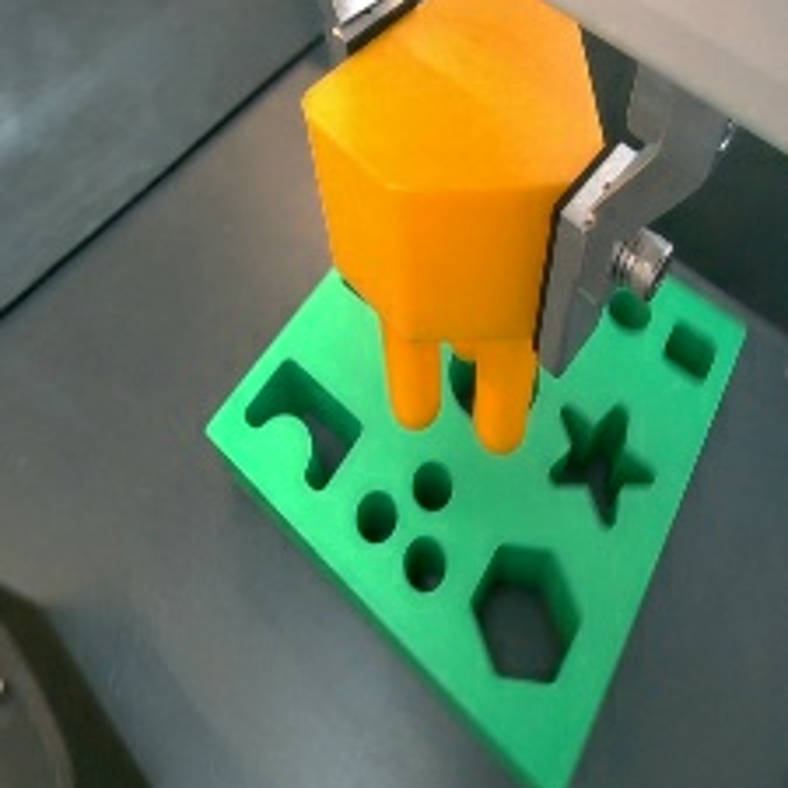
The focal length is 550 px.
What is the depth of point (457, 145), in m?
0.12
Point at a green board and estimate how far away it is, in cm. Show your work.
Pixel: (457, 548)
Opposite edges: (233, 392), (657, 559)
Apparent size = √((657 - 233)² + (559 - 392)²) = 456 px
Physical size ≈ 23.9 cm
Distance from the camera = focal length × physical size / apparent size = 550 × 23.9 / 456 = 28.8 cm
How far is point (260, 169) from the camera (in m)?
0.46
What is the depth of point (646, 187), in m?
0.10
